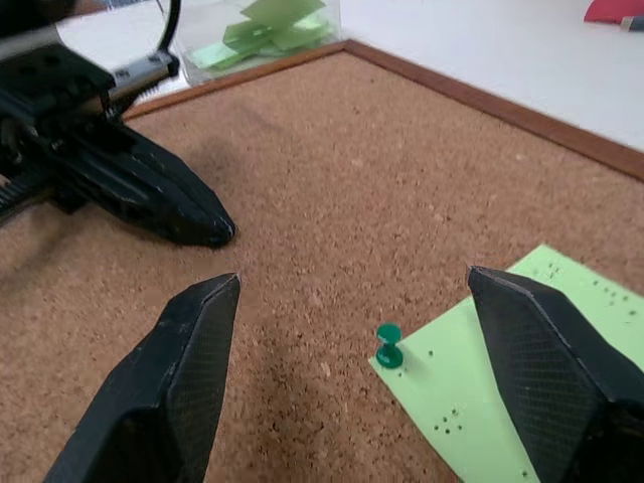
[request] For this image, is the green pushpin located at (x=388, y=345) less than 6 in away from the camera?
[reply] Yes
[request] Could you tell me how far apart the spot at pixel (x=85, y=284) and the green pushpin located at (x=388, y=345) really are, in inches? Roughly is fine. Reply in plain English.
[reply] The Euclidean distance from the spot at pixel (x=85, y=284) to the green pushpin located at (x=388, y=345) measures 5 in.
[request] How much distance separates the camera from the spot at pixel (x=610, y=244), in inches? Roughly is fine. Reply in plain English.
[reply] The range from the camera to the spot at pixel (x=610, y=244) is 6 in.
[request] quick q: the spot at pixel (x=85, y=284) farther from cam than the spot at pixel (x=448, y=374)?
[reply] Yes
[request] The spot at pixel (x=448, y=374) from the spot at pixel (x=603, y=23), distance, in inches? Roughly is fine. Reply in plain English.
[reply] Straight-line distance, the spot at pixel (x=448, y=374) to the spot at pixel (x=603, y=23): 15 in.
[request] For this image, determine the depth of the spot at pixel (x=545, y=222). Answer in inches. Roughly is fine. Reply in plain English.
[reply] Along the camera's viewing axis, the spot at pixel (x=545, y=222) is 6 in out.
